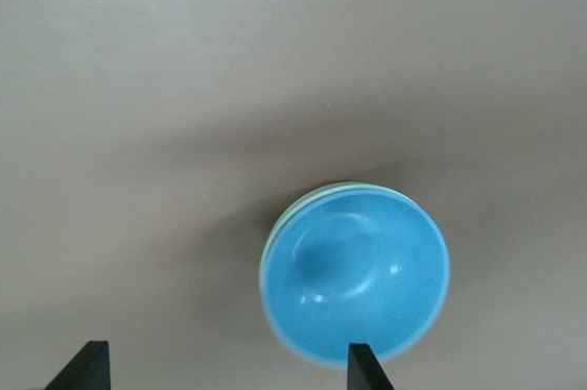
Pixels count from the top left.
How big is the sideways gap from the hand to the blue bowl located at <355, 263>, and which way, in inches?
Close to 3.6 inches to the right.
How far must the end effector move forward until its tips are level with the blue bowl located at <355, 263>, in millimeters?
Roughly 172 millimeters ahead of the tips.
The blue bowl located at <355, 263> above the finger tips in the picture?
Yes.
